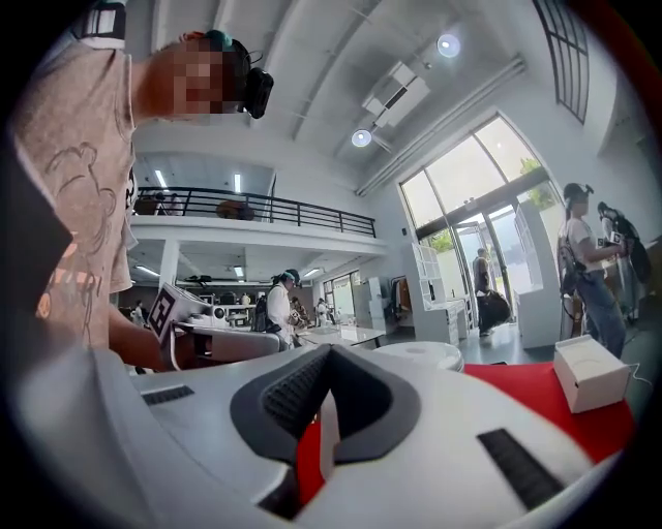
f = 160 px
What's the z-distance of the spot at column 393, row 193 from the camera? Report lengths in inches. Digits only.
147.8
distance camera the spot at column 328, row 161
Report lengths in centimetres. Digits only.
402.3
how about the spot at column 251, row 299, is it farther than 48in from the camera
yes
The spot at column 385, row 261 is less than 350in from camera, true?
yes
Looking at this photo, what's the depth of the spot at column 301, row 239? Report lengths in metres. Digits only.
3.001
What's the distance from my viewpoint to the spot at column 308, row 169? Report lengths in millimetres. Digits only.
3706
